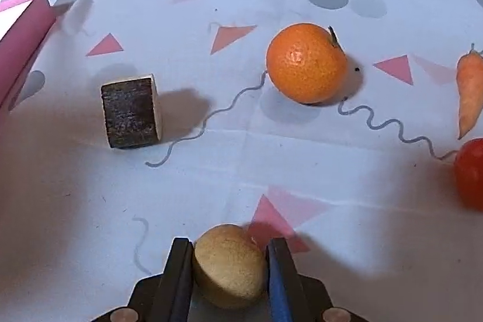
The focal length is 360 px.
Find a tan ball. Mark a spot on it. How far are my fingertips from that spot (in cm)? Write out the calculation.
Where the fingertips would meet: at (230, 252), depth ≈ 12.9 cm
Tan ball: at (230, 264), depth ≈ 10.5 cm
Forward = object depth − fingertip depth = 10.5 − 12.9 = -2.4 cm
Right of the fingertips ≈ 0.0 cm
Down from the fingertips ≈ -0.3 cm
Straight-line distance = √(forward² + right² + down²) = √((-2.4)² + 0.0² + (-0.3)²) = 2.4 cm
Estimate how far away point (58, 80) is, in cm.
19.5
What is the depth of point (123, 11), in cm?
24.9
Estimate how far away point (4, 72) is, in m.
0.193
